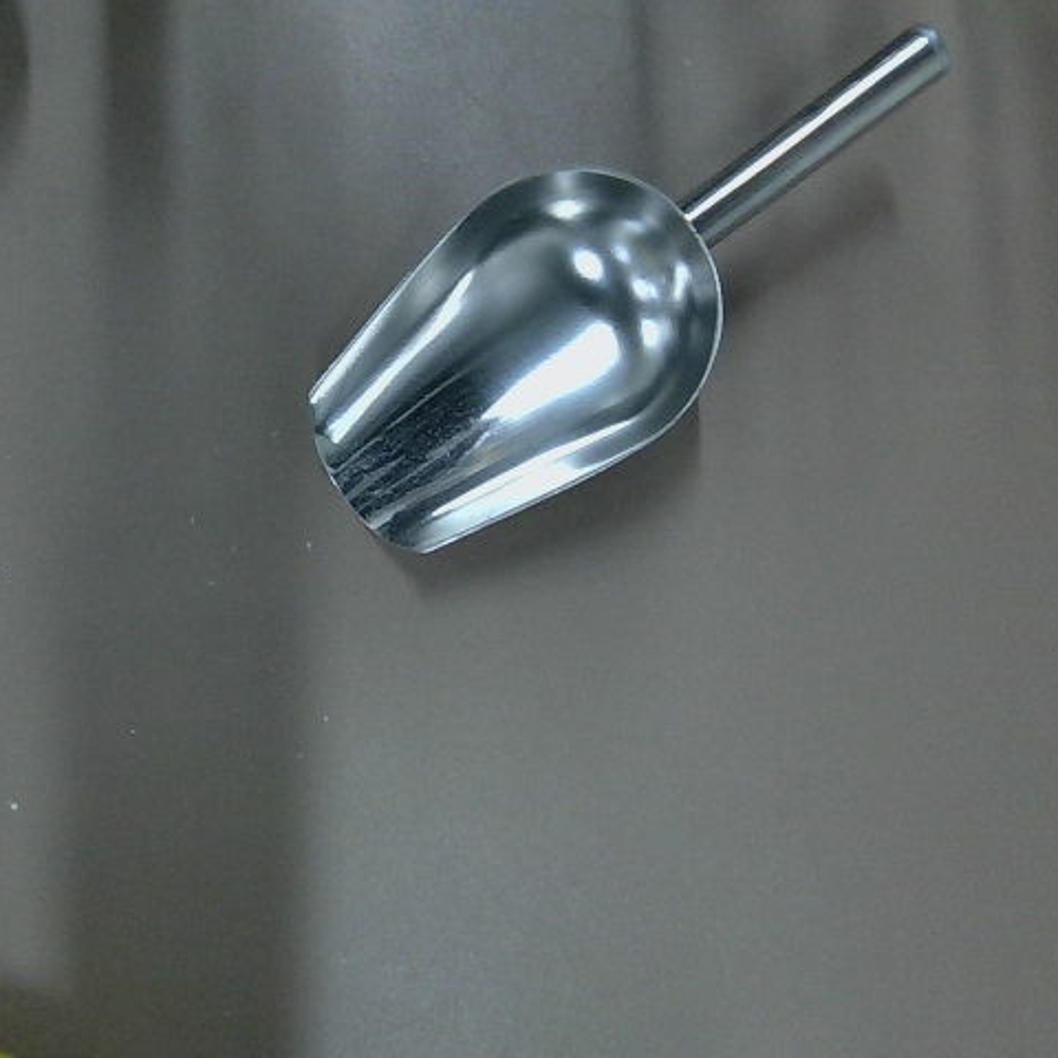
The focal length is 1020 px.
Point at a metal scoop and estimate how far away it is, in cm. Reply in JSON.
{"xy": [523, 355], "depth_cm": 34.0}
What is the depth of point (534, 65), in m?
0.37
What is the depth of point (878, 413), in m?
0.36
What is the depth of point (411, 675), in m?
0.36
